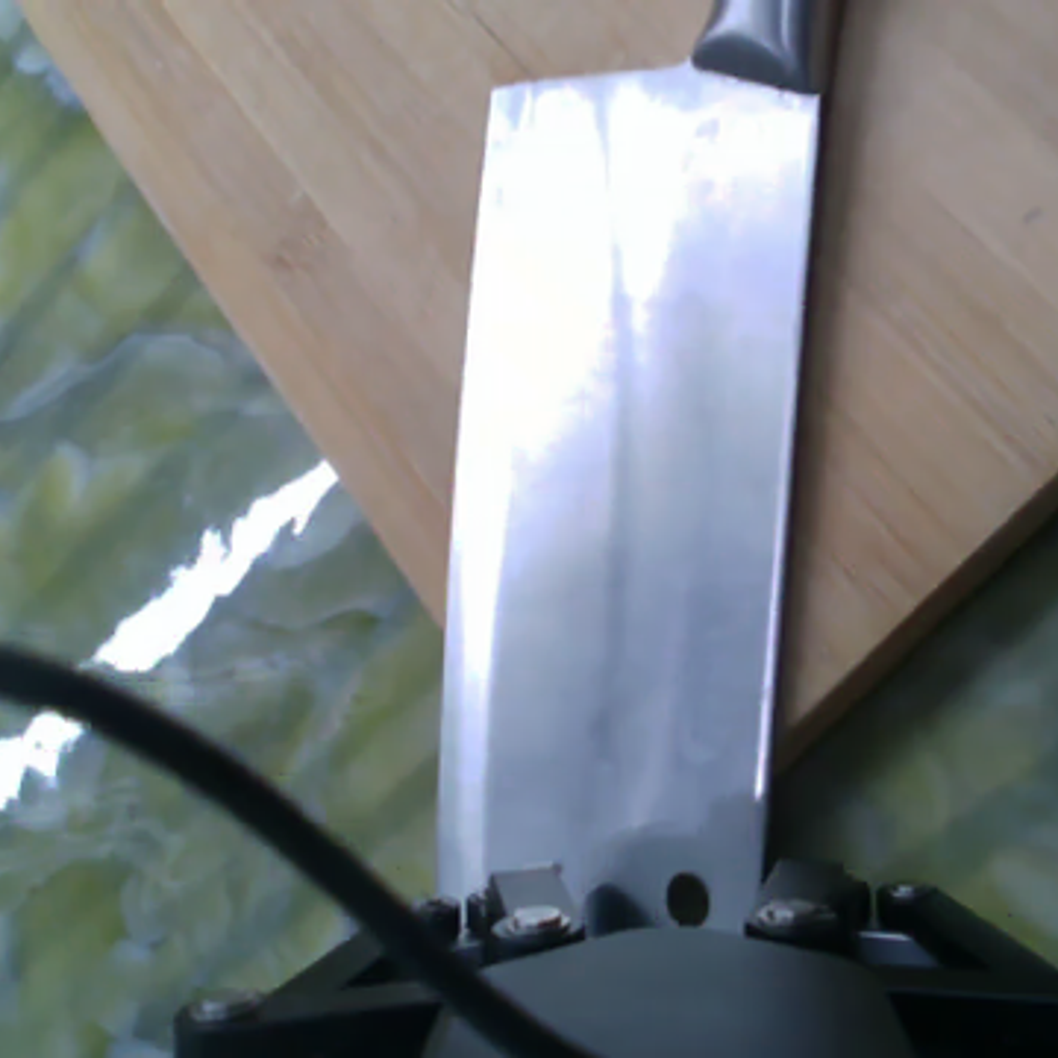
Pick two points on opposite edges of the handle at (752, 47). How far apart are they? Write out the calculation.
True size ~ 2.6 cm
Endpoints: (697, 47), (833, 47)
Size in pixels = 833 - 697 = 136 px
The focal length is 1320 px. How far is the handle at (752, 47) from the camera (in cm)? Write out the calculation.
Depth = focal length * true size / size in pixels = 1320 * 2.6 / 136 = 25.2 cm
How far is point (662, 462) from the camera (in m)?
0.261
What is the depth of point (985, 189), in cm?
24.3
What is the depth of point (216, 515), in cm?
35.5
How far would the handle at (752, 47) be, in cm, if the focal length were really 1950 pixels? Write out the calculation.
Depth = focal length * true size / size in pixels = 1950 * 2.6 / 136 = 37.3 cm
